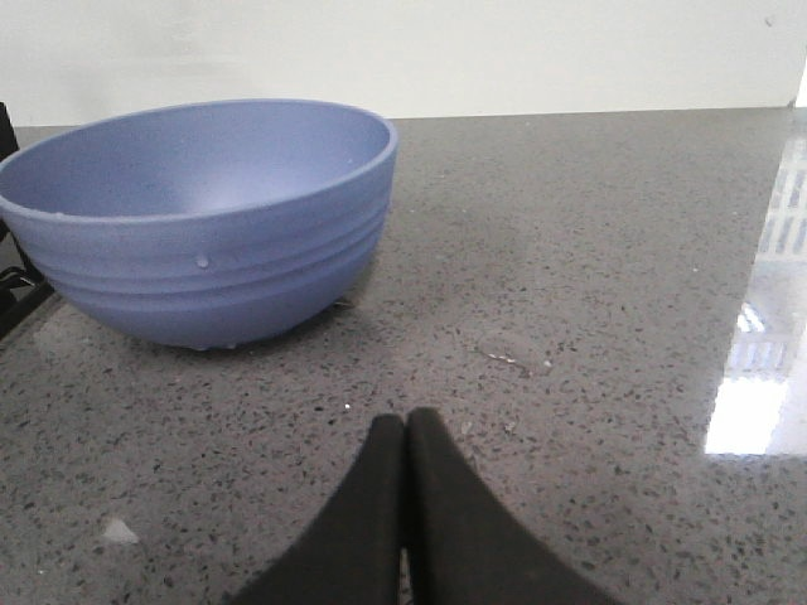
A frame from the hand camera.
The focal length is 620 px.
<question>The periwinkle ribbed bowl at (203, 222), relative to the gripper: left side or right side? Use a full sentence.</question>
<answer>To reach the periwinkle ribbed bowl, the hand has to go left.</answer>
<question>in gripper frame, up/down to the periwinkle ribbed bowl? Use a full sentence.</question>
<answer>In the tool frame, the periwinkle ribbed bowl's up/down displacement from the approach line is 2.6 centimeters up.</answer>
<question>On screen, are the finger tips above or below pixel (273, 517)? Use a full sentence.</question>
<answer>In the shot, the finger tips are above pixel (273, 517).</answer>
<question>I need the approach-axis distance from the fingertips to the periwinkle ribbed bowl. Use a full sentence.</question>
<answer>Looking down the gripper's axis, the fingertips are behind the periwinkle ribbed bowl by 7.7 centimeters.</answer>
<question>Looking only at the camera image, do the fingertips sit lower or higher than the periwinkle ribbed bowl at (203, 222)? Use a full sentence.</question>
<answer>The fingertips are lower in the camera image.</answer>
